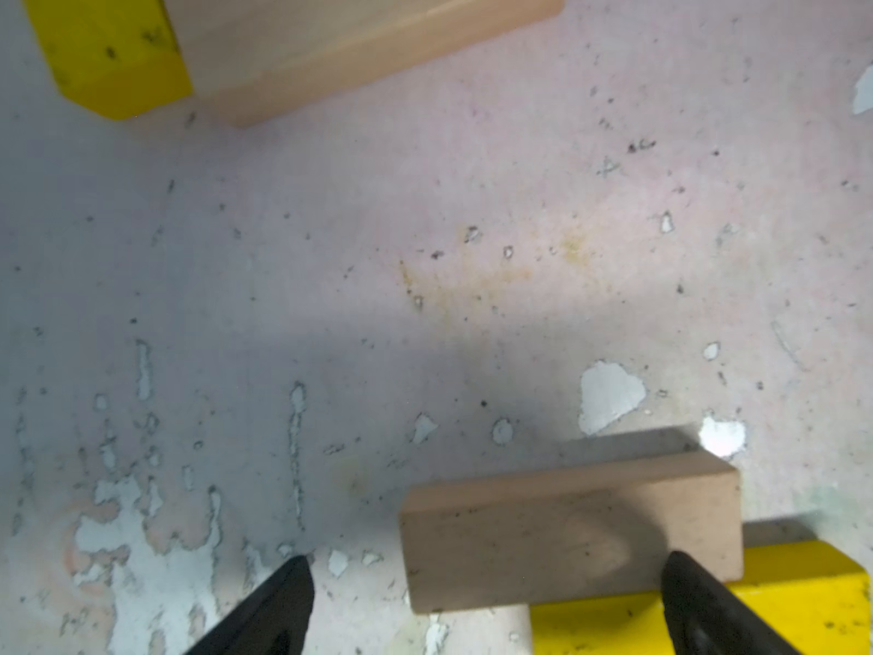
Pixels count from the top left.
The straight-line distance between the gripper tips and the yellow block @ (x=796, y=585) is 83 mm.
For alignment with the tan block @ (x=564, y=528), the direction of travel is right.
